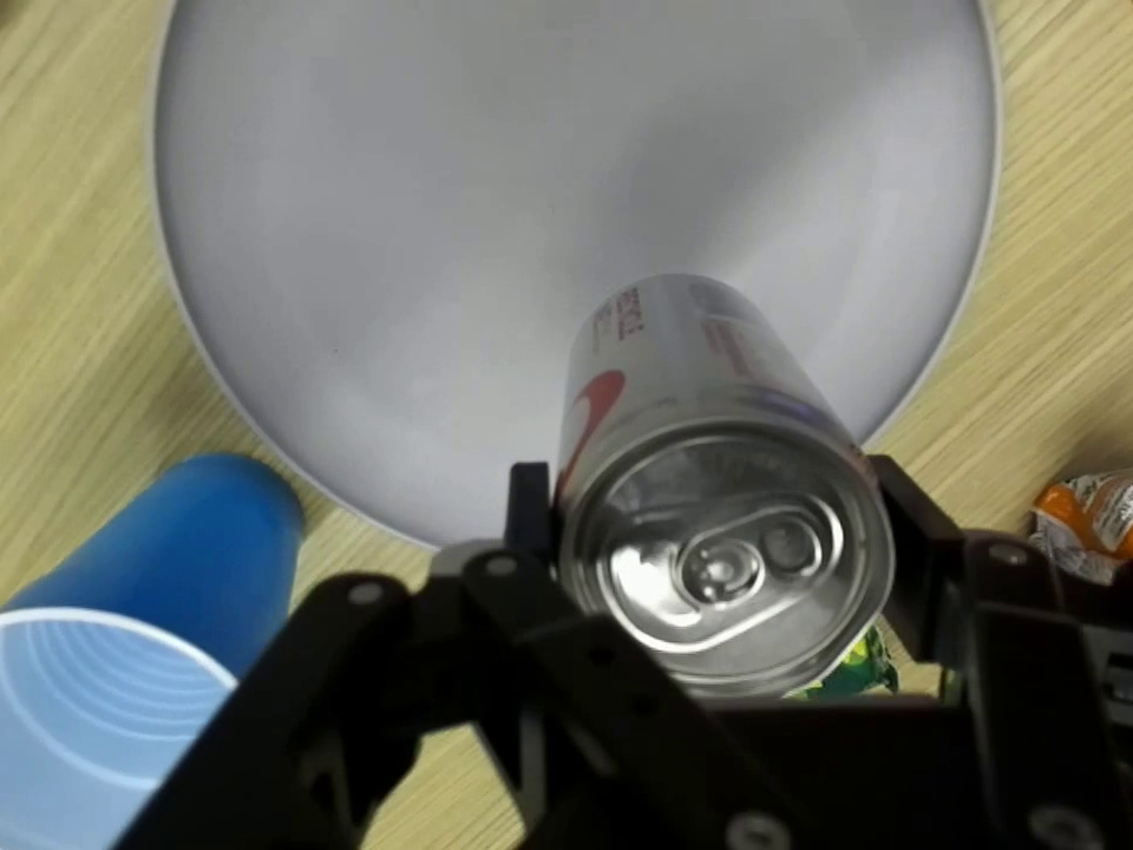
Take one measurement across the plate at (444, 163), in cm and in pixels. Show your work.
Physical size ≈ 26.2 cm
Edge pixels: (172, 273), (973, 273)
Size in pixels = 973 - 172 = 801 px
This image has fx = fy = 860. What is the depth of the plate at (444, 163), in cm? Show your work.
Distance from the camera = focal length · physical size / size in pixels = 860 · 26.2 / 801 = 28.1 cm
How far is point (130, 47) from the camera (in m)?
0.265
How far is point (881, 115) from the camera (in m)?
0.276
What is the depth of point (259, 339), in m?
0.293
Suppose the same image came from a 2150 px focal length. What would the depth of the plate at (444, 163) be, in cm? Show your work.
Distance from the camera = focal length · physical size / size in pixels = 2150 · 26.2 / 801 = 70.3 cm
